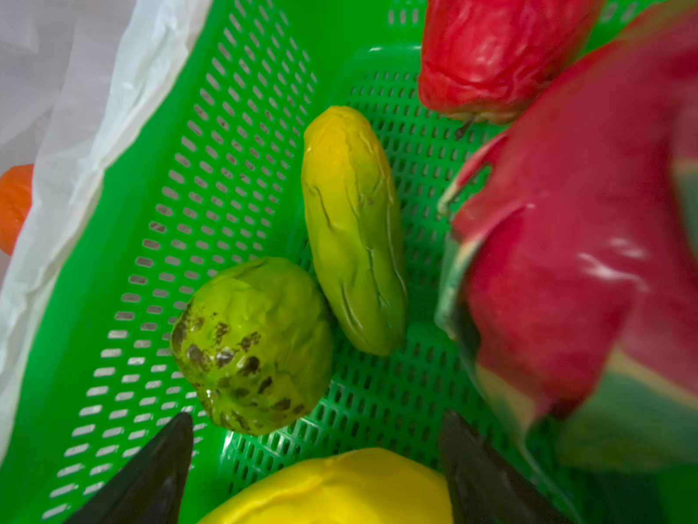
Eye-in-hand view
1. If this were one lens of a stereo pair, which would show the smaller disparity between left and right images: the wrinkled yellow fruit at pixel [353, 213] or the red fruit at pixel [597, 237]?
The wrinkled yellow fruit.
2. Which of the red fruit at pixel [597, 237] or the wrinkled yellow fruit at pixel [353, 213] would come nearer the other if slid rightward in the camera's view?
The wrinkled yellow fruit.
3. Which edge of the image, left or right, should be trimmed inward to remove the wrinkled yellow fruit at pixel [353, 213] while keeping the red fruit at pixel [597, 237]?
Left.
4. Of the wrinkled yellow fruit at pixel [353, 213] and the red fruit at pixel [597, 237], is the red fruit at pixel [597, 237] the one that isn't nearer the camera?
No.
